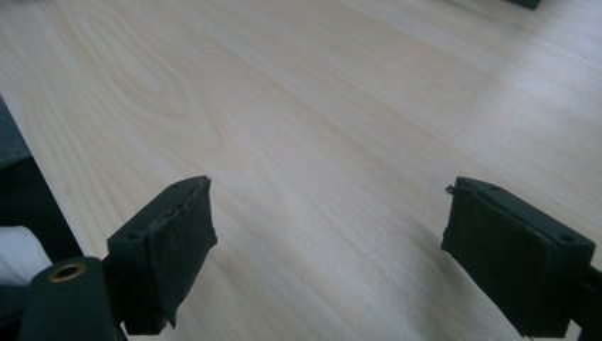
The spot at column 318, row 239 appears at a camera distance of 0.112 m.
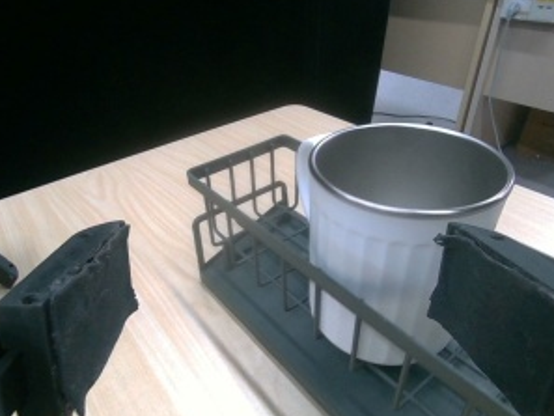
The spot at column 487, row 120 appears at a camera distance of 1.745 m.
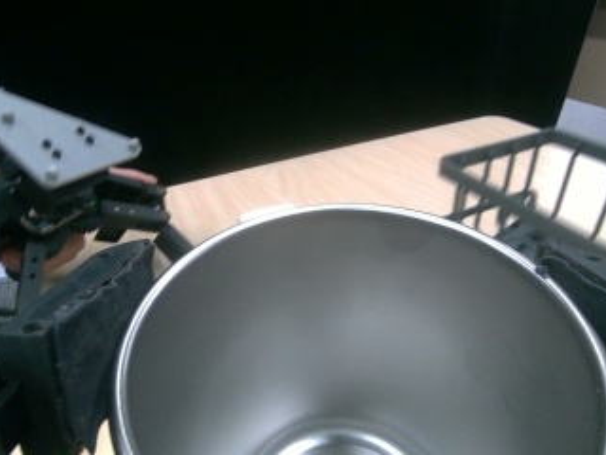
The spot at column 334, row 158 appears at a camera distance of 0.481 m.
